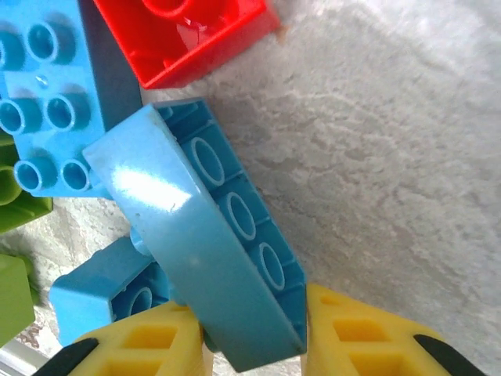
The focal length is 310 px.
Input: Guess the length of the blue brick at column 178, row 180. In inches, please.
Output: My estimate is 2.4 inches.
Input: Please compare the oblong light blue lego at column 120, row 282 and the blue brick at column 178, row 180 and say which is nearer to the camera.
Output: The nearer one is the blue brick.
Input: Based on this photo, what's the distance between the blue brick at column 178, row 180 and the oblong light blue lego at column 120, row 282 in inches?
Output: roughly 1.8 inches
